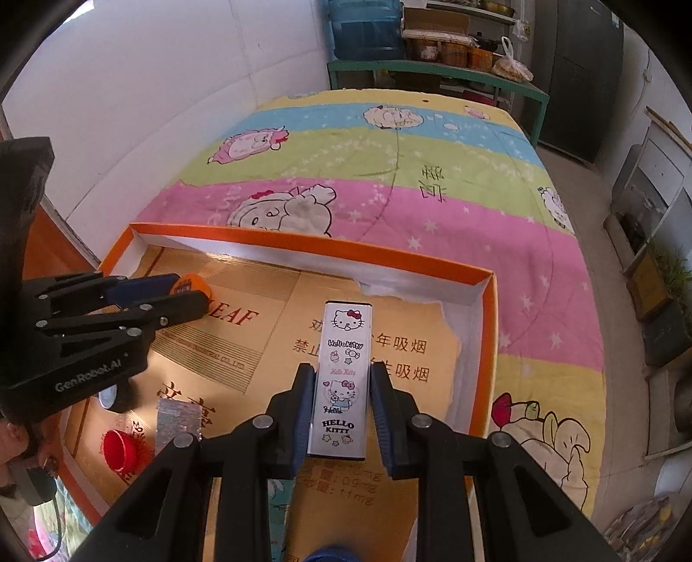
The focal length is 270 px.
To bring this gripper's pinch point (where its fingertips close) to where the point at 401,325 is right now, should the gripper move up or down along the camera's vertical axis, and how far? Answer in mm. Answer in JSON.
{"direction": "up", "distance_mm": 24}

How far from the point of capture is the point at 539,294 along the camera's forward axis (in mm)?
148

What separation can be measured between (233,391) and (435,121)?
399mm

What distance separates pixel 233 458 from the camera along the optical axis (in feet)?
0.197

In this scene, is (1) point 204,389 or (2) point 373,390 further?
(1) point 204,389

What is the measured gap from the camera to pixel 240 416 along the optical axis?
0.408 feet

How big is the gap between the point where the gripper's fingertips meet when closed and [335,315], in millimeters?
31

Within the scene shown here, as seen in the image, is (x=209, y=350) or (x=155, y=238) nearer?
(x=209, y=350)

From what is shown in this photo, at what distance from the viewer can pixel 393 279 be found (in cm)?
14.9

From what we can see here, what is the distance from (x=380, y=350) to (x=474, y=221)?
132mm

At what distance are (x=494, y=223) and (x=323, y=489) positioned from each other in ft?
0.714

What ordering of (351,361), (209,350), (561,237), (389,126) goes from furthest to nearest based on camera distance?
(389,126)
(561,237)
(209,350)
(351,361)

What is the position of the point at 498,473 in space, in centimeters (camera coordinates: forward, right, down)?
(5.1, 4.1, 4.6)

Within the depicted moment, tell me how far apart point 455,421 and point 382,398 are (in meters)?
0.052

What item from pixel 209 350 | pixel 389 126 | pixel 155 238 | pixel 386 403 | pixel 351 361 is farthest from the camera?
pixel 389 126

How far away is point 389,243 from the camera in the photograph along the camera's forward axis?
0.180m

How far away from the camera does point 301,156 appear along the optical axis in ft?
0.854

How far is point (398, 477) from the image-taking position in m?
0.065

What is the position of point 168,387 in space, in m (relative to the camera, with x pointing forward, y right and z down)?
(0.134, -0.111, 0.054)

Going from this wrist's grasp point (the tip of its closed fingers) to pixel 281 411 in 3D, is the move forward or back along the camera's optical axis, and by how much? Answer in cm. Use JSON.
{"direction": "back", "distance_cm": 4.2}

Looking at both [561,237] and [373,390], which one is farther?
[561,237]

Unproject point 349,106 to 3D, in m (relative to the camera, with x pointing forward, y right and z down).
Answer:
(0.348, 0.009, -0.319)

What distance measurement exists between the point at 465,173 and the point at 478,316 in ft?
0.570

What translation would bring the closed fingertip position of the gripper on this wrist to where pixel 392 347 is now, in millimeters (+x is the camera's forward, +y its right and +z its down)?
(9, 25, -13)

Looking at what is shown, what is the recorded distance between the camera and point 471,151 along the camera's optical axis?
0.247 m

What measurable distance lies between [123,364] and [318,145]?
0.955ft

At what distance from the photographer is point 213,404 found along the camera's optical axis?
128mm
